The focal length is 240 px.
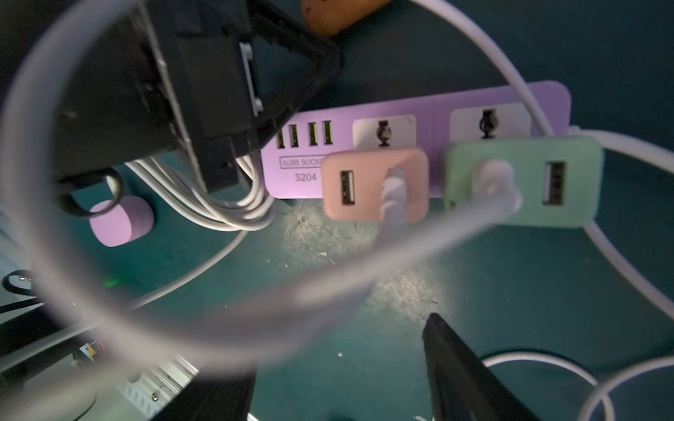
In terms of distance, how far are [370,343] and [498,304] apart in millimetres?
98

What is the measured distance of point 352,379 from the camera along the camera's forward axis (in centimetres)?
20.3

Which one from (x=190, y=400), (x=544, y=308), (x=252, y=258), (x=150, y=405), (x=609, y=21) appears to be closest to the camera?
(x=190, y=400)

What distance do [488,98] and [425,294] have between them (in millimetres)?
123

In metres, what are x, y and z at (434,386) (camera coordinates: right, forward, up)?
(0.033, 0.081, -0.060)

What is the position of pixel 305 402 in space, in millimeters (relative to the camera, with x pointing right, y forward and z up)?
(-31, 224, -182)

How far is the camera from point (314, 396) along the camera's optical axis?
0.220 m

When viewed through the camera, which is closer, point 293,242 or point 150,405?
point 293,242

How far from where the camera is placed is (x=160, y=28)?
6.9cm

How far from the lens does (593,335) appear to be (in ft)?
0.468

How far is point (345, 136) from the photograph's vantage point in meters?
0.136

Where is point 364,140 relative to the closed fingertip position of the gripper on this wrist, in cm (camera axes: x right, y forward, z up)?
(1.5, 3.7, 8.0)

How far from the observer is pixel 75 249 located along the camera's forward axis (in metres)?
0.289

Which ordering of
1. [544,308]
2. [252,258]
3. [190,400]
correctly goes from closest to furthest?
[190,400], [544,308], [252,258]

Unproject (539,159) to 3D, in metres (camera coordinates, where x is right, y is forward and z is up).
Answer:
(0.065, 0.076, 0.011)

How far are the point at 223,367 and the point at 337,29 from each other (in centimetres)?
16.5

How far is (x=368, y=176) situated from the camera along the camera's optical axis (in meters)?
0.097

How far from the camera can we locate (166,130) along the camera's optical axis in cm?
8.9

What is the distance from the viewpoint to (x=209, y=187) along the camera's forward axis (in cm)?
9.4

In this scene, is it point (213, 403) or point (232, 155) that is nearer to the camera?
point (213, 403)

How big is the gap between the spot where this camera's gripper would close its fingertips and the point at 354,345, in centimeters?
11.9

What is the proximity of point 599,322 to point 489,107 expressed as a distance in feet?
0.460

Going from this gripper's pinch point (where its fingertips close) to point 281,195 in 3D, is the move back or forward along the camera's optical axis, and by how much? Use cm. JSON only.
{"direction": "forward", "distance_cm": 6.3}

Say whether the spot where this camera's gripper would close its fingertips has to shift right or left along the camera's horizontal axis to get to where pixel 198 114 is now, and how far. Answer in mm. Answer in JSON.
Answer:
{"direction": "left", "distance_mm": 50}

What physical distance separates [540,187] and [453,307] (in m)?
0.116

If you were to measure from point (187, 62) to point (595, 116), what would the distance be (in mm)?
189
